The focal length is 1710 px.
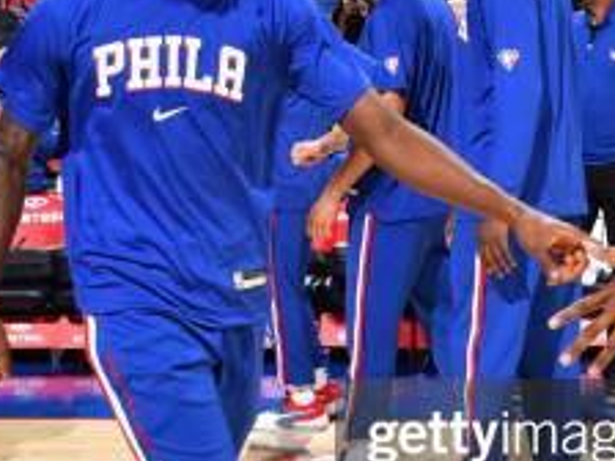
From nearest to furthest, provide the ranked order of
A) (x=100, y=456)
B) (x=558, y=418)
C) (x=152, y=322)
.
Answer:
(x=152, y=322), (x=558, y=418), (x=100, y=456)

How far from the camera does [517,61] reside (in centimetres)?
498

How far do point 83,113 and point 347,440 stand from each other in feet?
9.11

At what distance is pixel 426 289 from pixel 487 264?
116 centimetres

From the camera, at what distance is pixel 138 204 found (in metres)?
3.48

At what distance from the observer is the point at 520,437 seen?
6.03 meters

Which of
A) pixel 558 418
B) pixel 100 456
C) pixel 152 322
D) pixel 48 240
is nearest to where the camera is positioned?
pixel 152 322

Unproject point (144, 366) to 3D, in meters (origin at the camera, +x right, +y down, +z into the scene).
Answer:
(-0.33, 0.27, 3.42)

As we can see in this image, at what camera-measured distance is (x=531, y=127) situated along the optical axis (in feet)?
16.3

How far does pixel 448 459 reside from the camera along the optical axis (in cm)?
663

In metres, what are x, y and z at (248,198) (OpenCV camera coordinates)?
(-0.12, -0.07, 3.57)

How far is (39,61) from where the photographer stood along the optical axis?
3545 mm

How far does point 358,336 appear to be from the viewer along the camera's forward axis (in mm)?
5794

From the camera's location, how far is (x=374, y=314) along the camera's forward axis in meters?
5.78

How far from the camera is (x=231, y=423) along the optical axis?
365 cm

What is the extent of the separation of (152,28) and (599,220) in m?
5.88

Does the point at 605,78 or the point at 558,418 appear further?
the point at 605,78

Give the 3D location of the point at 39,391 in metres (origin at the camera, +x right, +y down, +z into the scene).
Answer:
(-1.39, 0.83, 8.75)

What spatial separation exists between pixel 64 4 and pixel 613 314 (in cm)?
177

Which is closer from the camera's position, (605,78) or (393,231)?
(393,231)

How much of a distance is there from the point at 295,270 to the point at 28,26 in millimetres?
3683

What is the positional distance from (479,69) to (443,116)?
0.66 m
